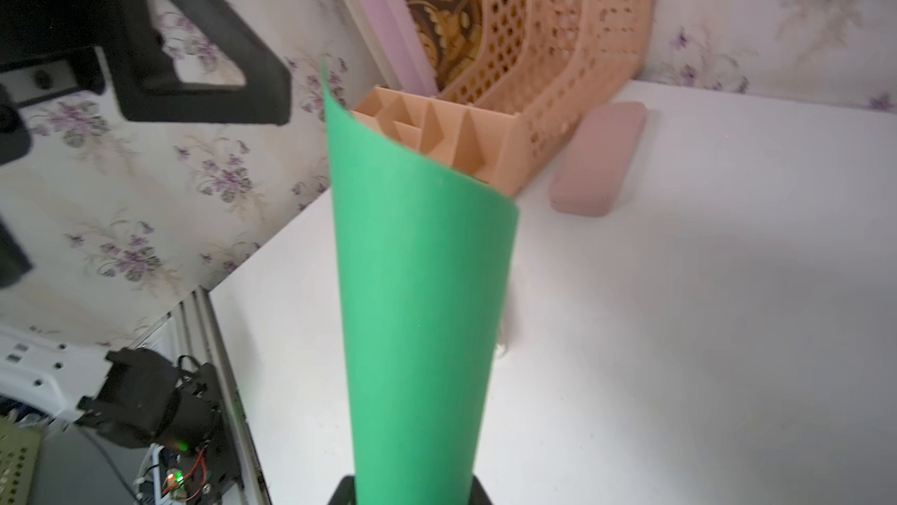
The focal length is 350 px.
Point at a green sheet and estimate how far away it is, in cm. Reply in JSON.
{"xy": [424, 225], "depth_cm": 4.9}
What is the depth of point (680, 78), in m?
0.487
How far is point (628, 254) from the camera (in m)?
0.368
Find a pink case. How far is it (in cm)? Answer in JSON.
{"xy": [587, 184], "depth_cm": 40.8}
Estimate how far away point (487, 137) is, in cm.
48.1
